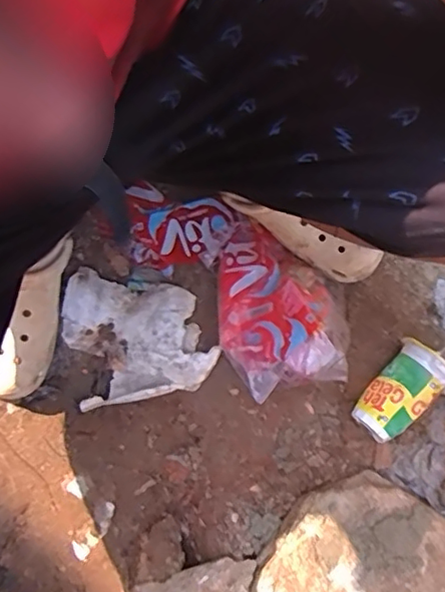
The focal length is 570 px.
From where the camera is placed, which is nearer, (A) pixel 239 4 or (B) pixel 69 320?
(A) pixel 239 4

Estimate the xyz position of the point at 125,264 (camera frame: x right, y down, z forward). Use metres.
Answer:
(-0.107, -0.035, 0.639)

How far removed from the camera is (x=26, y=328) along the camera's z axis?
1.907 ft

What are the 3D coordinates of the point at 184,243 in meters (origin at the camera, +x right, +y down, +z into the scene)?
(-0.040, -0.058, 0.626)

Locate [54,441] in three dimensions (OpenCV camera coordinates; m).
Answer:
(-0.174, 0.151, 0.609)

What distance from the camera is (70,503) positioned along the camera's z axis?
23.59 inches

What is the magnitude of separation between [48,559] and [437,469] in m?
0.40

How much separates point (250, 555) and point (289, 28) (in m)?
0.46

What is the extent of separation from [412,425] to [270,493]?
0.524 ft

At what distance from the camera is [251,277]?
584 millimetres

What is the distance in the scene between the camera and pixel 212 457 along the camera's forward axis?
59.2cm

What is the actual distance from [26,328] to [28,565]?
0.24m

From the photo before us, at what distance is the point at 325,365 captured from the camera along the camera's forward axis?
20.64 inches

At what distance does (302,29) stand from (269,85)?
3.5 centimetres

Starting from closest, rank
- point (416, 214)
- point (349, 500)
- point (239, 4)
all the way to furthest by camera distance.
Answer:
point (416, 214) < point (239, 4) < point (349, 500)

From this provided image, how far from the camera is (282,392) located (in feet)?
1.96

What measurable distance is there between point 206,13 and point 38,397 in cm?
42.5

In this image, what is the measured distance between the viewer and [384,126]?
10.62 inches

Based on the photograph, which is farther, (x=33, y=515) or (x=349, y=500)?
(x=33, y=515)

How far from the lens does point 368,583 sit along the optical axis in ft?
1.66

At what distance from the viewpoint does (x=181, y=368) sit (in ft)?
1.98

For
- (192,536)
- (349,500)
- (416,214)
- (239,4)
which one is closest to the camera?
(416,214)

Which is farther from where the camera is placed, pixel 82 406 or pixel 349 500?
pixel 82 406
